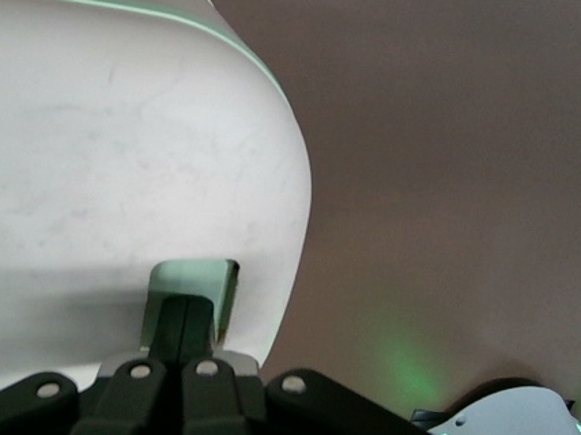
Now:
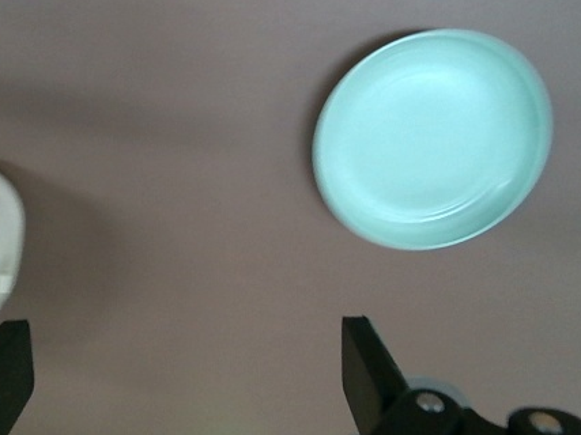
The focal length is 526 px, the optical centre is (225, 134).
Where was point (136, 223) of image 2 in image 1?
[376, 42]
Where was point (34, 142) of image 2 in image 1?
out of view
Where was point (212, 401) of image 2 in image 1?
[445, 278]
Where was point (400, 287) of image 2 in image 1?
out of view
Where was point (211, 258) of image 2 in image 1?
[474, 82]
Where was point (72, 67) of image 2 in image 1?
out of view
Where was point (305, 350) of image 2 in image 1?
[569, 191]
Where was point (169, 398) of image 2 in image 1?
[392, 286]
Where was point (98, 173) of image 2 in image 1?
out of view
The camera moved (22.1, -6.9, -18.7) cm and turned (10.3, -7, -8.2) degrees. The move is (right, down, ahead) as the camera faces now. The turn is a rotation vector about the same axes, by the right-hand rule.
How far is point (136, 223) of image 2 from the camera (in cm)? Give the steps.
Same point in image 1: (376, 42)
Lens distortion: small
Without the rotation = (376, 42) rotated by (-10.3, 7, 8.2) degrees = (451, 163)
Disparity in x = 451 − 136 = 315 px
Pixels from centre = 451 − 225 = 226 px
Depth = (focal length × move right − pixels from centre × move ahead) / disparity = (526 × 22.1 − 226 × (-18.7)) / 315 = (11624.6 − (-4226.2)) / 315 = 15850.8 / 315 = 50.3 cm
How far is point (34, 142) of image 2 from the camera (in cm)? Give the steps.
Same point in image 1: out of view, so can't triangulate
Depth by eye ≈ 47.9 cm
